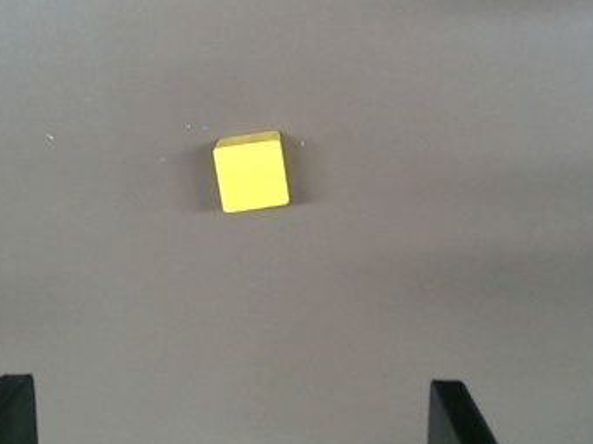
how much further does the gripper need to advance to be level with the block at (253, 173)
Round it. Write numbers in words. thirteen inches
